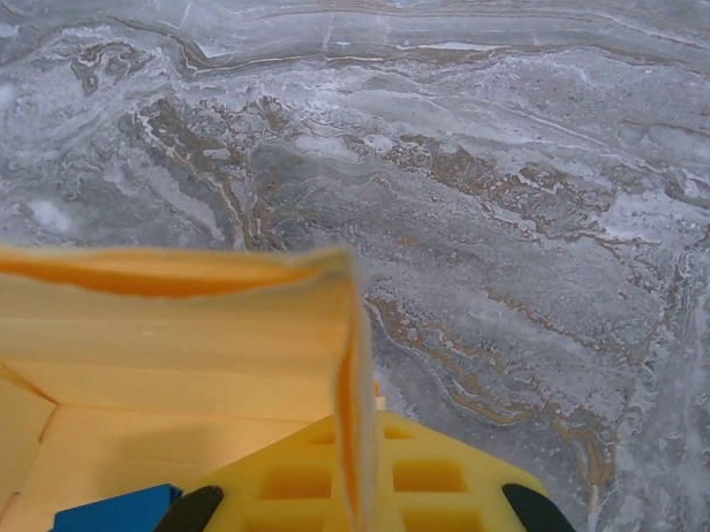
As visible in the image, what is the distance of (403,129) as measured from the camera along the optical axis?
0.262m

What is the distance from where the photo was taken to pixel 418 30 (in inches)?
11.77

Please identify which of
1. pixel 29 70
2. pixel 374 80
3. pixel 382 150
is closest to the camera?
pixel 382 150

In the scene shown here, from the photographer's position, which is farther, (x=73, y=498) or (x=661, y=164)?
(x=661, y=164)

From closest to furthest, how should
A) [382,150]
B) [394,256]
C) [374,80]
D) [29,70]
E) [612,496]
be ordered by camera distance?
[612,496] < [394,256] < [382,150] < [374,80] < [29,70]

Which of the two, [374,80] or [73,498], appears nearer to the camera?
[73,498]

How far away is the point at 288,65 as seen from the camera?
29.0cm

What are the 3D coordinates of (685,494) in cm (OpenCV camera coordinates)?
(13.0, 9.0, 17.5)

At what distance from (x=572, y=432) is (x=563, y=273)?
7.4 cm

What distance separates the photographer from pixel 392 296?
0.713 feet

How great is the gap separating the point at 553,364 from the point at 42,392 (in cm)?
21.5

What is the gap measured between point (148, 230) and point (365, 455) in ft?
0.682

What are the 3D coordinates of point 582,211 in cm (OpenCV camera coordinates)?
(11.8, -2.9, 23.2)

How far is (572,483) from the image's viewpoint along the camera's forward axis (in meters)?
0.179

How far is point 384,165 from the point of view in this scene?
252mm

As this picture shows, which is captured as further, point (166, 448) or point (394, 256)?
point (394, 256)

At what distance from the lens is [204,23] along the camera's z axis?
31.3 cm

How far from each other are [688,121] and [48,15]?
0.432m

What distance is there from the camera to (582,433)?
0.611 feet

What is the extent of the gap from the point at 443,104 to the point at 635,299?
0.494 ft

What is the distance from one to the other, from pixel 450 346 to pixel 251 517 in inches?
6.21

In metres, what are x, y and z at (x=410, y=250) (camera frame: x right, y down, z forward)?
(0.028, -0.008, 0.228)

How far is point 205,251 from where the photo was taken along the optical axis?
0.233m
